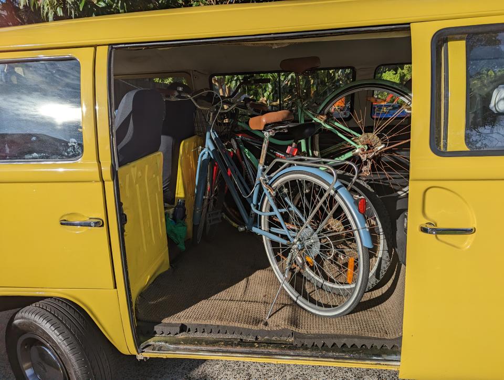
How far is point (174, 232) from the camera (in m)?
3.203
